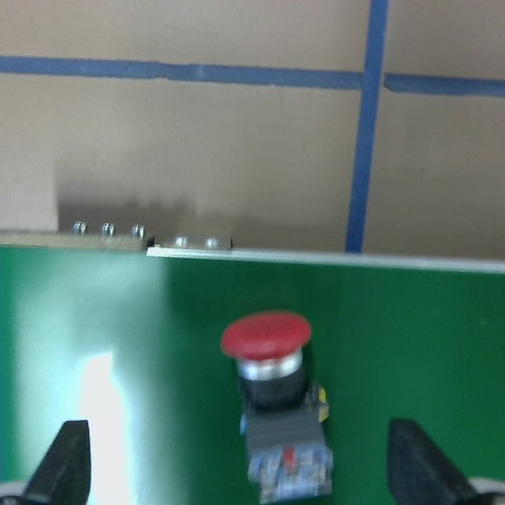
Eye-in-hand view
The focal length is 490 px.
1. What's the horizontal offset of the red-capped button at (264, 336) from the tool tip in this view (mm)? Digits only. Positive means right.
15
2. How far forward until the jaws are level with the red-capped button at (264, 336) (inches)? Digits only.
2.9
